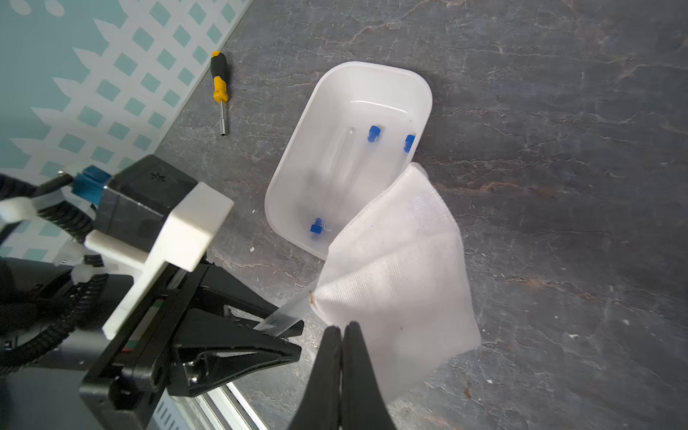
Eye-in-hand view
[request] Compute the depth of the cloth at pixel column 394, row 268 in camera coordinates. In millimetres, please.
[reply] 116 millimetres
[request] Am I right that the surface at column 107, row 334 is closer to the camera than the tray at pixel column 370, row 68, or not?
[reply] Yes
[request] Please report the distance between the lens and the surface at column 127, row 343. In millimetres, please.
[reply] 126 millimetres
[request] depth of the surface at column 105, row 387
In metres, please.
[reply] 0.111 metres
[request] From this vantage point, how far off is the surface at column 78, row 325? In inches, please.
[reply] 5.6 inches
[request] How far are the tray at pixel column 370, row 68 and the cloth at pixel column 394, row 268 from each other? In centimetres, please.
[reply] 29.6 centimetres
